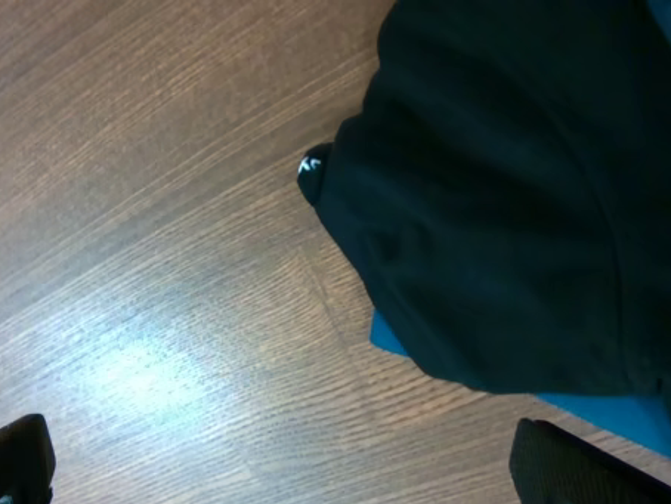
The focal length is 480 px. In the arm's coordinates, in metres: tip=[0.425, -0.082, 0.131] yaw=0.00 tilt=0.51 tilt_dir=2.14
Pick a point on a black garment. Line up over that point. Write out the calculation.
Black garment: pixel (535, 194)
Spot straight below the gripper: (377, 339)
Error right in the image ≈ 0.064 m
Error up in the image ≈ 0.063 m
Image right, in the arm's axes = (cos(yaw), sin(yaw)) = (cos(0.00), sin(0.00)) = (1.000, 0.000)
Image up, in the arm's axes = (-sin(yaw), cos(yaw)) = (0.000, 1.000)
Move = error right × image right + error up × image up = 0.064 × (1.000, 0.000) + 0.063 × (0.000, 1.000) = (0.064, 0.063) m
Target = tip + move = (0.425, -0.082) + (0.064, 0.063) = (0.489, -0.019) m
Length of the move = √(0.064² + 0.063²) = 0.090 m
Lined up to begin with (within 0.02 m)? 0.090 ≥ 0.02, so no
